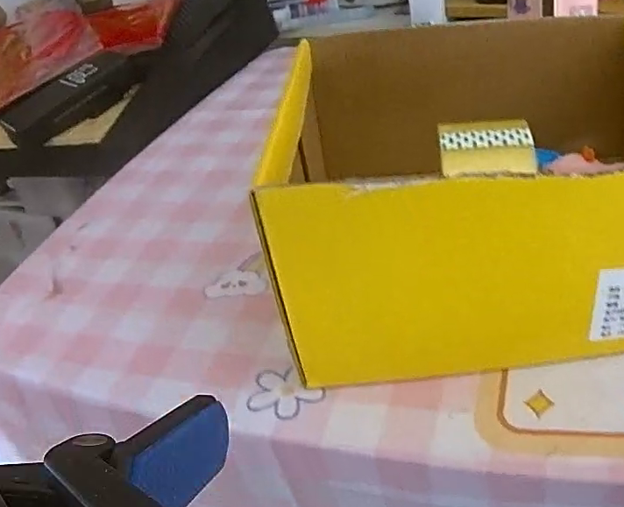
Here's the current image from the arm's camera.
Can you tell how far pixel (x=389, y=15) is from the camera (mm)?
875 mm

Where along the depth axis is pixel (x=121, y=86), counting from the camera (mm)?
701 mm

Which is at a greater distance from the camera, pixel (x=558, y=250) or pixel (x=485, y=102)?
Pixel (x=485, y=102)

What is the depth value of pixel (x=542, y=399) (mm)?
292 mm

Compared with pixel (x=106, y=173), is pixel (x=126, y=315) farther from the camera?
No

